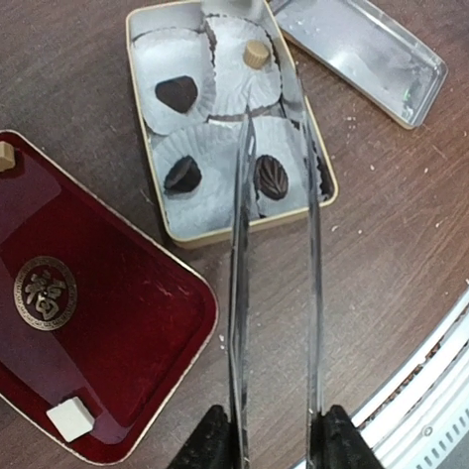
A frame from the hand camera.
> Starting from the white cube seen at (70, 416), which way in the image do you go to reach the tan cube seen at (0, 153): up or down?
Up.
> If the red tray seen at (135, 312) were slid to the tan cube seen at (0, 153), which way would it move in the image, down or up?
Up.
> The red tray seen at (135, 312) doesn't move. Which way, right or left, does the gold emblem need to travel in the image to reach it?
Right.
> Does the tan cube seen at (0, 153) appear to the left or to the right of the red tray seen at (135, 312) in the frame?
Left.
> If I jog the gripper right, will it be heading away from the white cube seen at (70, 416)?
Yes.
